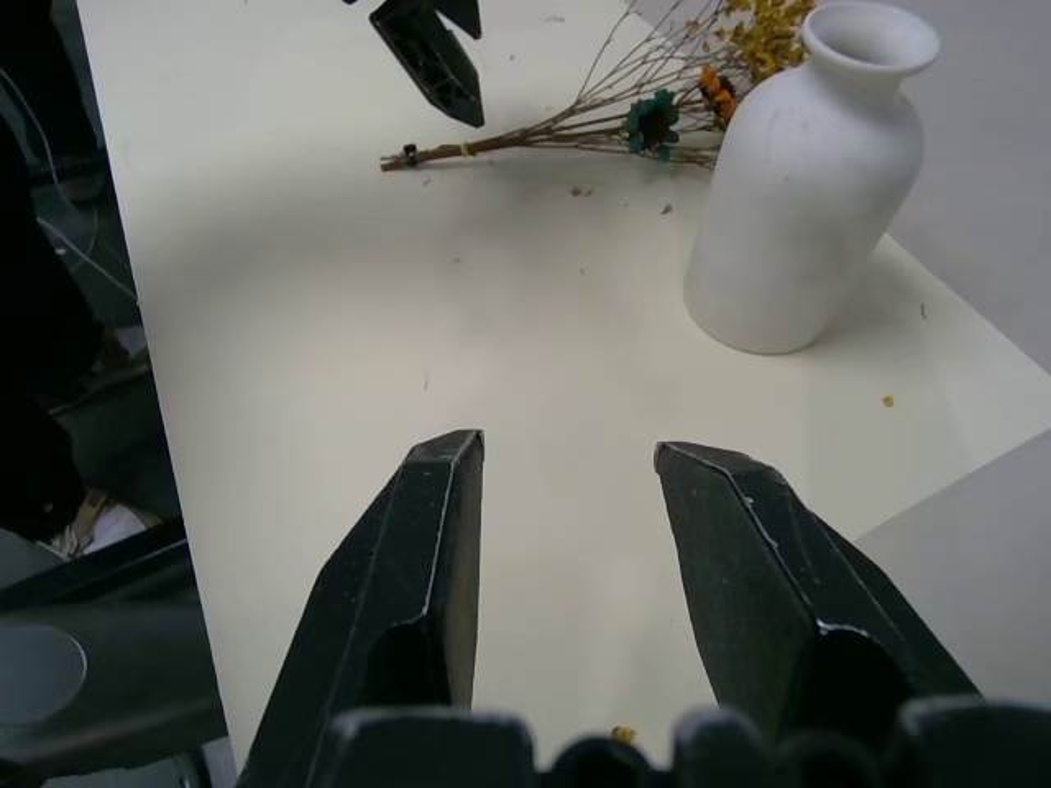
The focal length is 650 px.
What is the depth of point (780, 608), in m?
0.064
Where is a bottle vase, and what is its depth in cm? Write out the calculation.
Location: (803, 183)
Opposite edges: (724, 136), (896, 214)
Size in the image = sqrt((896 - 724)^2 + (214 - 136)^2) = 189 px
Actual size: about 7.6 cm
Distance = focal length * actual size / size in the image = 650 * 7.6 / 189 = 26.1 cm
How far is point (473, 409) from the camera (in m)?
0.296
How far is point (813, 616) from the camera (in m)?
0.061
